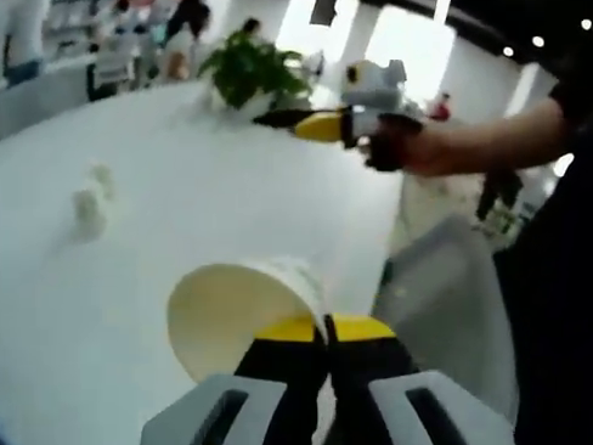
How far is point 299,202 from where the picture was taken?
1.754 ft

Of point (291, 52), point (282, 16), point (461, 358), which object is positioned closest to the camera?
point (461, 358)

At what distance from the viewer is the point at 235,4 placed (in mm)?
4526

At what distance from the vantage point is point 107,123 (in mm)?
623

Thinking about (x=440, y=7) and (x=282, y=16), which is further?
(x=282, y=16)

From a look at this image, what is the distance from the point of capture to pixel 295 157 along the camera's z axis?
2.292 feet

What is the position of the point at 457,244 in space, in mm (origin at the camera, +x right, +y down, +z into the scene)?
(244, 39, 340)

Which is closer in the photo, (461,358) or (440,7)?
(461,358)

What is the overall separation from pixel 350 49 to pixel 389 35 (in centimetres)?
89.2

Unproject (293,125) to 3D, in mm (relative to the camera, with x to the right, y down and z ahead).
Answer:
(-5, -132, 337)

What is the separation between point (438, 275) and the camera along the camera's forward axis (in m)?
0.345

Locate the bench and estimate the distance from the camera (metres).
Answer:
(182,184), 0.486 metres

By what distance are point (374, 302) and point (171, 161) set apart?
522 mm

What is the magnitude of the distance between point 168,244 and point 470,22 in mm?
5375

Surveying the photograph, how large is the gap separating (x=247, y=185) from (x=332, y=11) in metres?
1.965

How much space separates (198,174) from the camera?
526mm

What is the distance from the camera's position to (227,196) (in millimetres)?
494

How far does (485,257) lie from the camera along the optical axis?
0.935 ft
